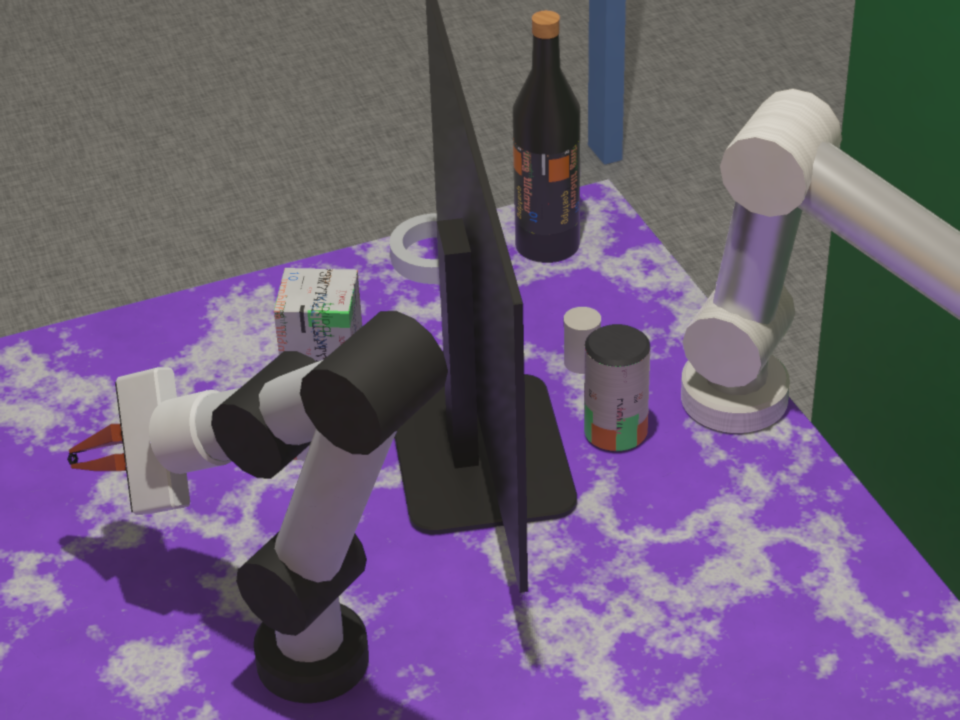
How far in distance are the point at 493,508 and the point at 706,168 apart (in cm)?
185.2

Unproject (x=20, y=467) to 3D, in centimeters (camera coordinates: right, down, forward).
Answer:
(-47.5, 11.1, 203.7)

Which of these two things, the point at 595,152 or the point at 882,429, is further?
the point at 595,152

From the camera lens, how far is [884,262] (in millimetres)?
1835

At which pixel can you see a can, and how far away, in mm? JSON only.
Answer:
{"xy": [616, 387], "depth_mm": 1970}

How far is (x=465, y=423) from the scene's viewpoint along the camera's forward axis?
6.451 feet

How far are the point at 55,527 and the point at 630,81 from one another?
7.275 ft

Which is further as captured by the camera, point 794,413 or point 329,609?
point 794,413

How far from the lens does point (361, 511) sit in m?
1.641

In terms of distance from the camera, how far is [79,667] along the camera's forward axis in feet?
5.979

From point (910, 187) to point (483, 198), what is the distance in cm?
88.7

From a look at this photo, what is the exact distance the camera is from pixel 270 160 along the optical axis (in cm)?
375.1

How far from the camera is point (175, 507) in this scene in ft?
5.863

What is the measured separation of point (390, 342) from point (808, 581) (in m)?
0.582

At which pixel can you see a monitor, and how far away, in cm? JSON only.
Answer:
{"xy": [478, 357], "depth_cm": 189.6}

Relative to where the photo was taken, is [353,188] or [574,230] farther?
[353,188]

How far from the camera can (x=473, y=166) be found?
1740mm

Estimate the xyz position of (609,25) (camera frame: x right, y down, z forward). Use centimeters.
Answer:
(23.1, -59.7, 351.6)

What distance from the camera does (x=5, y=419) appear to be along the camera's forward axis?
2.096m
